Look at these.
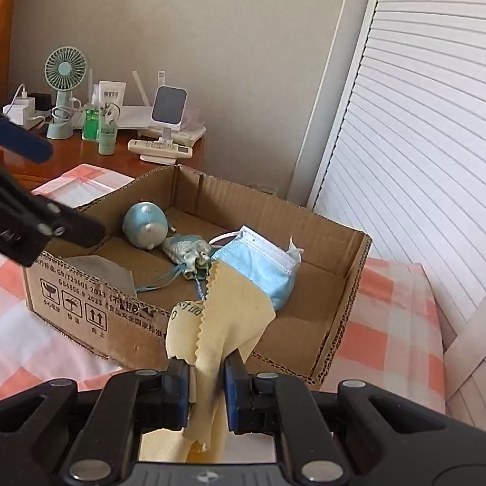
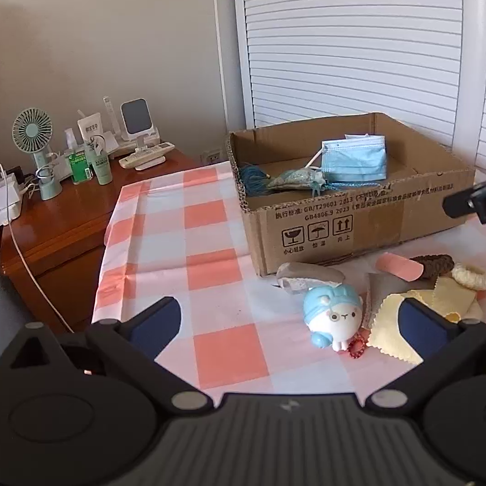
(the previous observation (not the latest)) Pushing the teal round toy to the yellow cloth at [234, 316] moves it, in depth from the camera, closer
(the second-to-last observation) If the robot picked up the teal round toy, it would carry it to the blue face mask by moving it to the right in the frame.
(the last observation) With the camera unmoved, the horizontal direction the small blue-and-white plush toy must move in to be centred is left.
